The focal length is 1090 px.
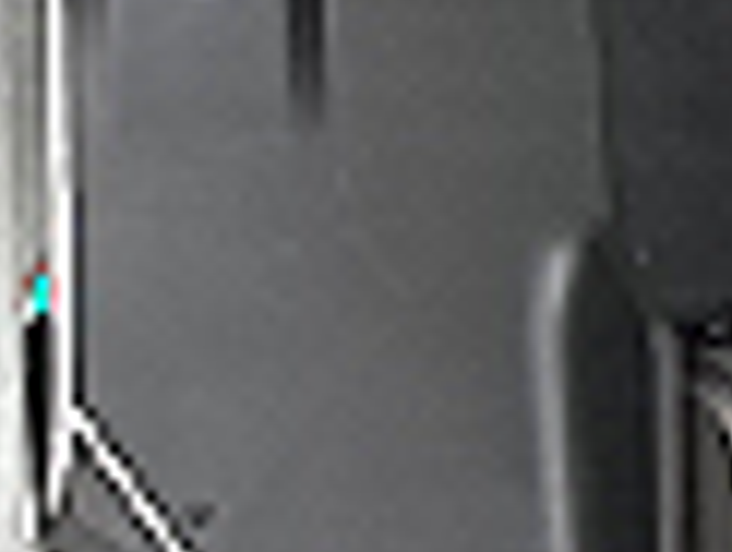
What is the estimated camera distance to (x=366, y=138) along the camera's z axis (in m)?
0.451

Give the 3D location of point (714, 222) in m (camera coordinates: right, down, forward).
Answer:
(0.170, -0.026, 0.517)

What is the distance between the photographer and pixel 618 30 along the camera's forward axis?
1.707 ft

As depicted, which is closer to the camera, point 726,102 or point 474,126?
point 474,126

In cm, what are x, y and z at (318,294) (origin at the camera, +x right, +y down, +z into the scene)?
(-1.8, 0.7, 44.3)

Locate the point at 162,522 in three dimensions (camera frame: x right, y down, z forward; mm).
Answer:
(-76, 92, 430)

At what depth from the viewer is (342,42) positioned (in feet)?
1.481

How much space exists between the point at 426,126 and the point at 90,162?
0.441ft

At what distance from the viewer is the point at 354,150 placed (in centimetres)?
45.0

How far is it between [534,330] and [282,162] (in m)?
0.125

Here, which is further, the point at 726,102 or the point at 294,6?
the point at 726,102

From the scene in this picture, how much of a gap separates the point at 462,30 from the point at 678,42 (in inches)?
5.29

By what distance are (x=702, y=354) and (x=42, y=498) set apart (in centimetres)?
28.0

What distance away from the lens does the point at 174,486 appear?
0.431 m

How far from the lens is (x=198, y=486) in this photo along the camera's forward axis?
0.432 metres

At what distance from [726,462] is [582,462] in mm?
62

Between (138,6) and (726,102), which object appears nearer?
(138,6)

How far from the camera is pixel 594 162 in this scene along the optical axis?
467 mm

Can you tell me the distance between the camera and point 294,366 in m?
0.440

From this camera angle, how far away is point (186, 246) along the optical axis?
0.436 m
